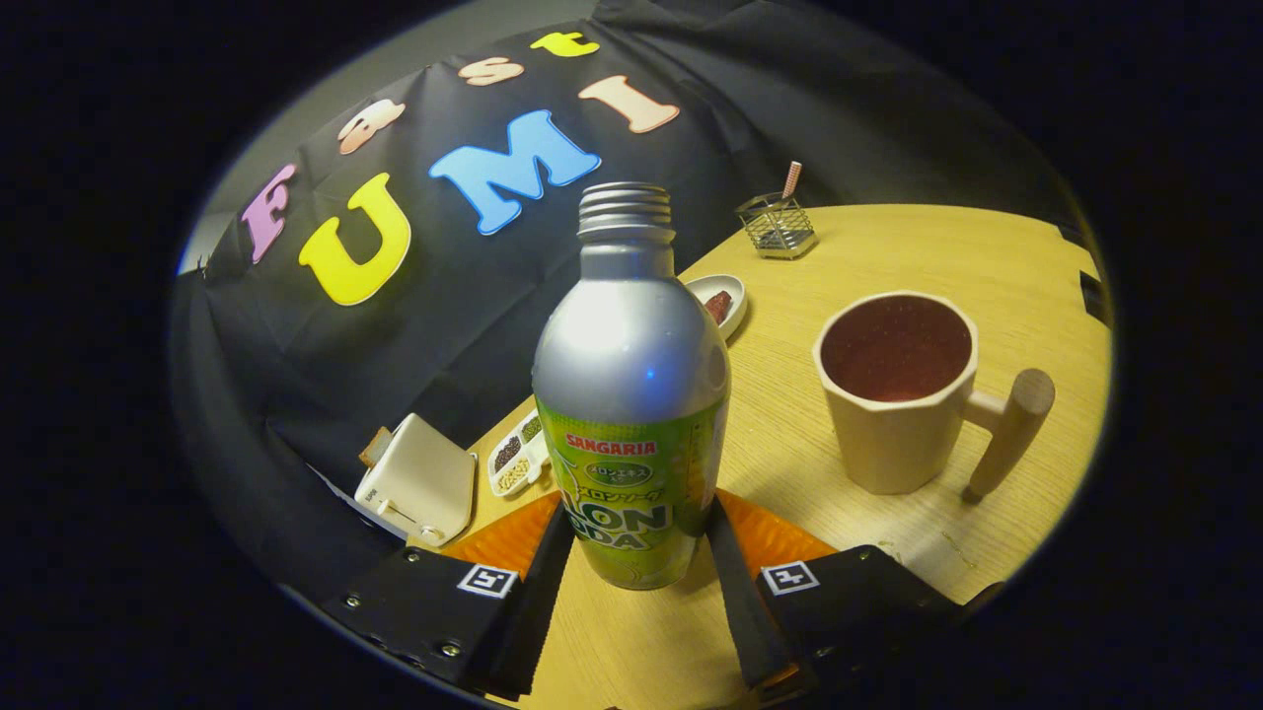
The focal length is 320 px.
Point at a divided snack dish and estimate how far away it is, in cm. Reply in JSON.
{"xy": [518, 454], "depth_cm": 39.8}
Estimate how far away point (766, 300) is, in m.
0.410
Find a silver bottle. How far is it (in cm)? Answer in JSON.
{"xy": [631, 375], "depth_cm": 8.0}
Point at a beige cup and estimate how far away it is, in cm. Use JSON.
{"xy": [893, 404], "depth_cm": 9.6}
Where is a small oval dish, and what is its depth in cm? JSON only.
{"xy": [720, 301], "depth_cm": 42.8}
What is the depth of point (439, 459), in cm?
41.0
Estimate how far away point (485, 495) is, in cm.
39.9
